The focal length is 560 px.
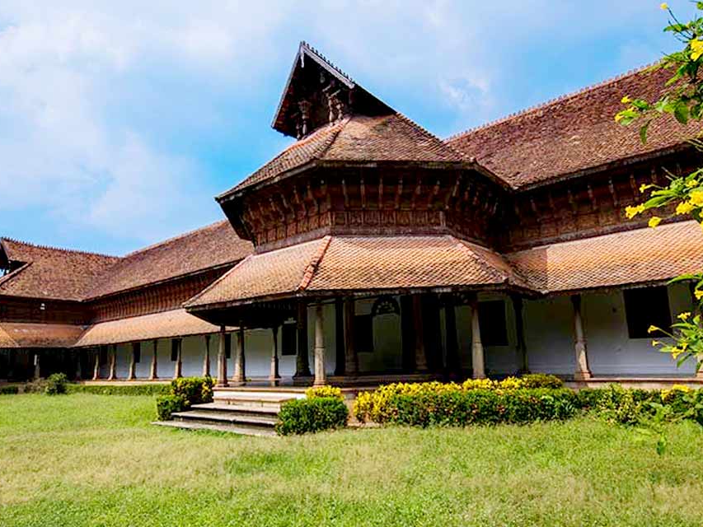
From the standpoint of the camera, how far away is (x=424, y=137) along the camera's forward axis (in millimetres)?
15529

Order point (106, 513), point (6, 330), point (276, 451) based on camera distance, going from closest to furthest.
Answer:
point (106, 513)
point (276, 451)
point (6, 330)

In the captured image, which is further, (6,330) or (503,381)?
(6,330)

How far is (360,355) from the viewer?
18163 millimetres

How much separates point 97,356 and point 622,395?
27.3 metres

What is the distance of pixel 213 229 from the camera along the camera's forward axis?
30.2 metres

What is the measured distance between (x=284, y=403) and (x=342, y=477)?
419 centimetres

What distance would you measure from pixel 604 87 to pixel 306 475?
16.7 m

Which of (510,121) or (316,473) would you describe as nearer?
(316,473)

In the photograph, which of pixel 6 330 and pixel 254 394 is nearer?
pixel 254 394

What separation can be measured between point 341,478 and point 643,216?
10930 mm

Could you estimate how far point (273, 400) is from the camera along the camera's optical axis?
1284 cm

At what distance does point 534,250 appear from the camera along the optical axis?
52.1 ft

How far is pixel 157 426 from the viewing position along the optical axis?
13.4m

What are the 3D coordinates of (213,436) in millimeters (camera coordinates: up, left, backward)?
(-3495, 2795, -11291)

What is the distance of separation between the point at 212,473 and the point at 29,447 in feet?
18.0

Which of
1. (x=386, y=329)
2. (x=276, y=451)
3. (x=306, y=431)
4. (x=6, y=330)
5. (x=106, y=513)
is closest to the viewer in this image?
(x=106, y=513)

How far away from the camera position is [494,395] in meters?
10.8

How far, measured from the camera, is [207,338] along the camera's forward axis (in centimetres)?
2328

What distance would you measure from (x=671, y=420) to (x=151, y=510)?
5.70 meters

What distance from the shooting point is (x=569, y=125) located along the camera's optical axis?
18.1 m

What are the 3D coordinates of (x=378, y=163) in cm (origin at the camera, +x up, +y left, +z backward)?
(238, -64, -1331)

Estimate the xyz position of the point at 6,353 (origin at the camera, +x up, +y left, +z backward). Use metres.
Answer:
(-5.40, 20.72, -33.40)
